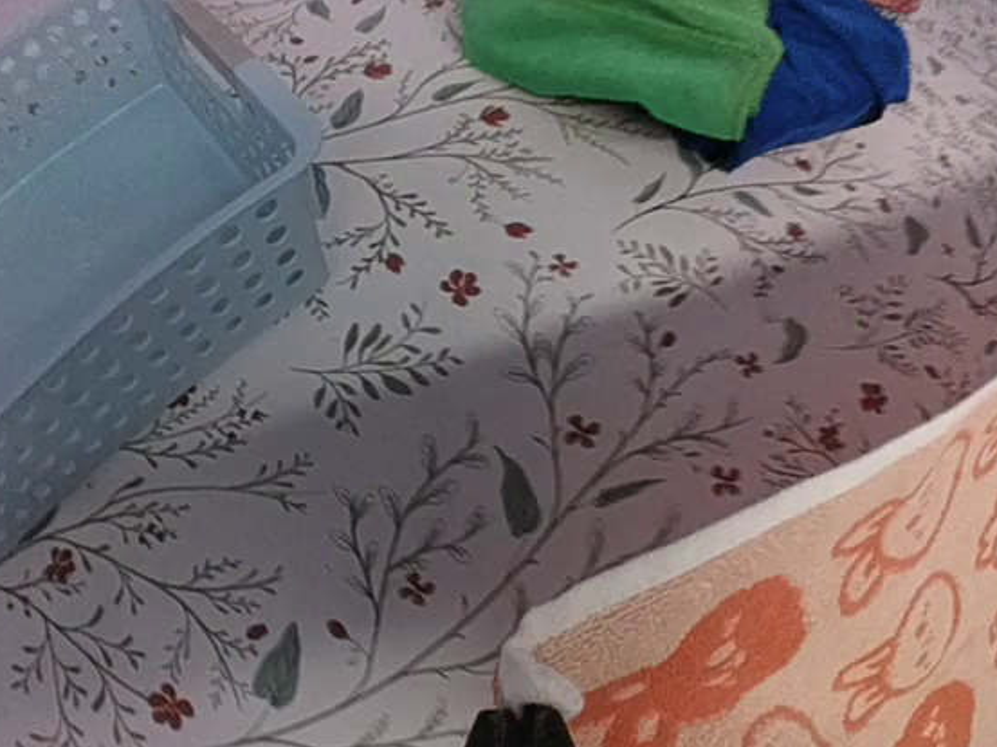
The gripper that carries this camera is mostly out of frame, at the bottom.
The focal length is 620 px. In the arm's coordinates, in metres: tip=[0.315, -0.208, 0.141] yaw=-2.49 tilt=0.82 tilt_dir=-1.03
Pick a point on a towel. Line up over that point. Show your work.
Towel: at (693, 60)
Spot straight below the gripper: (481, 689)
Error right in the image ≈ 0.082 m
Error up in the image ≈ 0.242 m
Image right, in the arm's axes = (cos(yaw), sin(yaw)) = (cos(-2.49), sin(-2.49)) = (-0.795, -0.606)
Image up, in the arm's axes = (-sin(yaw), cos(yaw)) = (0.606, -0.795)
Move = error right × image right + error up × image up = 0.082 × (-0.795, -0.606) + 0.242 × (0.606, -0.795) = (0.081, -0.242) m
Target = tip + move = (0.315, -0.208) + (0.081, -0.242) = (0.396, -0.450) m
Distance to move = √(0.081² + (-0.242)²) = 0.255 m
Lined up before the move (within 0.02 m)? 0.255 ≥ 0.02, so no
